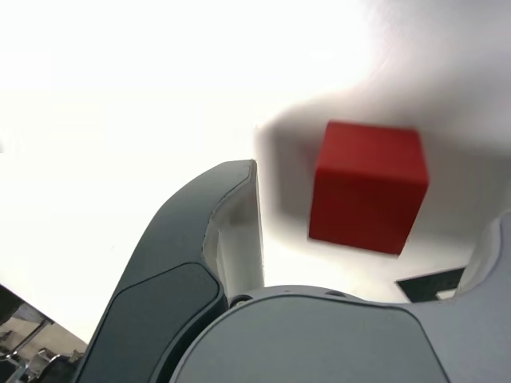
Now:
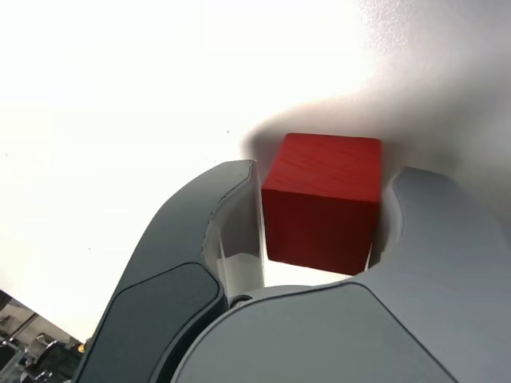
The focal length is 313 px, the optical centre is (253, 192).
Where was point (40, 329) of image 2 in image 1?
[41, 344]
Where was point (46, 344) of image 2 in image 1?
[48, 359]
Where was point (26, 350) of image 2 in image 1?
[27, 366]
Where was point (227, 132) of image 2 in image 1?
[248, 124]
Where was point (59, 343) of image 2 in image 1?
[62, 357]
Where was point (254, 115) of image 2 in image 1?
[273, 107]
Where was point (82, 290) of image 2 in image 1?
[97, 290]
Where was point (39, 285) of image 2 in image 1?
[54, 287]
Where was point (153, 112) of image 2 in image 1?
[178, 108]
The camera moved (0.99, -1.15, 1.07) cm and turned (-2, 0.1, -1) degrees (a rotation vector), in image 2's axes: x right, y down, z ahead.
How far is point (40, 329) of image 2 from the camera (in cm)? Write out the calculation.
In image 1: (41, 344)
Lens distortion: small
With the camera's turn undone = (41, 344) rotated by (2, -0.1, 1) degrees = (41, 327)
Disparity in y = 327 - 329 = -2 px, too small to triangulate
Estimated depth ≈ 290.9 cm
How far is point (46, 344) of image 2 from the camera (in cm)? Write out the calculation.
In image 1: (48, 359)
Lens distortion: small
With the camera's turn undone = (48, 359) rotated by (2, -0.1, 1) degrees = (48, 342)
Disparity in x = 48 - 46 = 2 px, too small to triangulate
Estimated depth ≈ 292.3 cm
